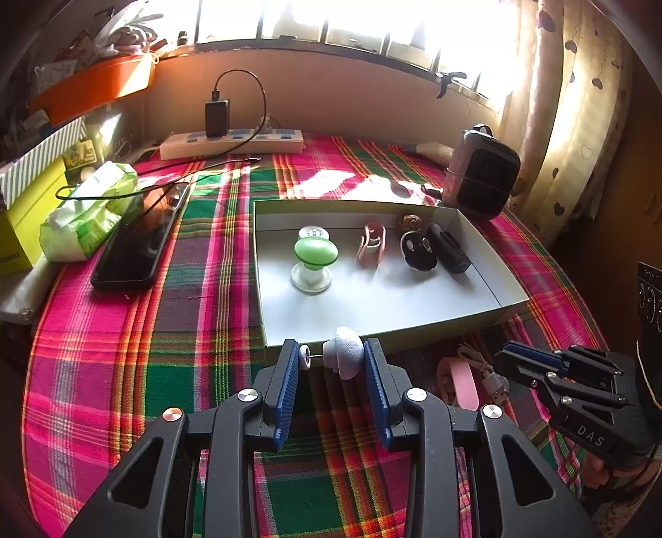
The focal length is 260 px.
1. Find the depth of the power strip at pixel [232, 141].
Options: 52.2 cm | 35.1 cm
35.1 cm
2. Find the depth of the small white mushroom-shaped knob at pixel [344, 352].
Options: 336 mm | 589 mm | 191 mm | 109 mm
109 mm
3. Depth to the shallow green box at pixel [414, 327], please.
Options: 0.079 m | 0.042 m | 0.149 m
0.149 m
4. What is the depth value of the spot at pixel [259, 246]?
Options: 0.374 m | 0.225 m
0.225 m
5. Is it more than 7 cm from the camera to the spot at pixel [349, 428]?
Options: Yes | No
Yes
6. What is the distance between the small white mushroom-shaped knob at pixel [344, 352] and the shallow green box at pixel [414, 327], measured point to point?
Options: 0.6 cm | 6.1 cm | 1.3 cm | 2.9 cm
6.1 cm
